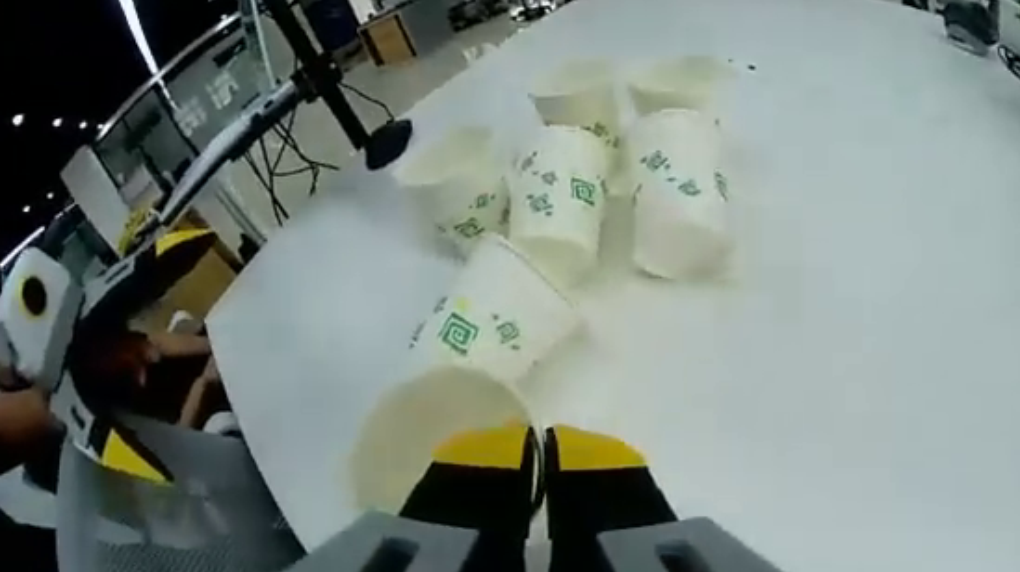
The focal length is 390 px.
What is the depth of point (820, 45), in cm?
39.6
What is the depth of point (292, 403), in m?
0.245
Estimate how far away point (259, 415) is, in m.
0.245
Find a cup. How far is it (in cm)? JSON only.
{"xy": [454, 177], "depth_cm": 23.6}
